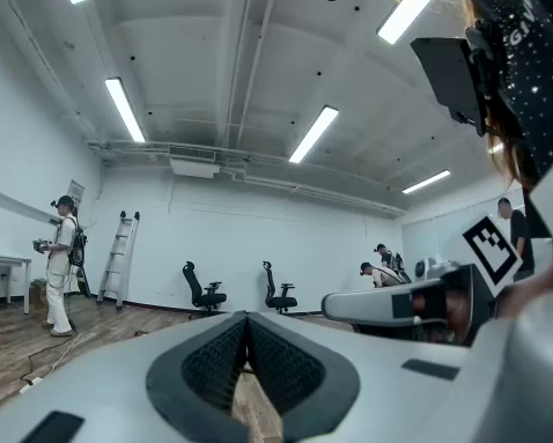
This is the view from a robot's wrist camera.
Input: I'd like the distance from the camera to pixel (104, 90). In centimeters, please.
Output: 152.8 cm
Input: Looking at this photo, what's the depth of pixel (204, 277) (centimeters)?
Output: 326.3 cm
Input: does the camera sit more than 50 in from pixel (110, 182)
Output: yes
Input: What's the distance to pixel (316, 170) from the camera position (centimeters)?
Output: 431.7 cm
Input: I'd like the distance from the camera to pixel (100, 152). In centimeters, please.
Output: 248.1 cm
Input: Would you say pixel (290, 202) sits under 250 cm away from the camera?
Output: no
